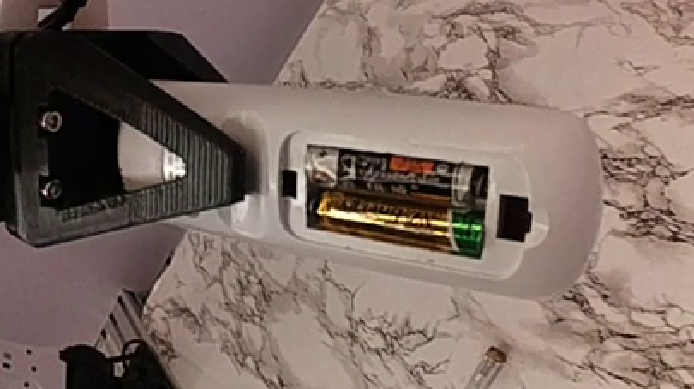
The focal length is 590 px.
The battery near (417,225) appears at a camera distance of 134 millimeters.
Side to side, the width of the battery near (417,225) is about 10 millimeters.
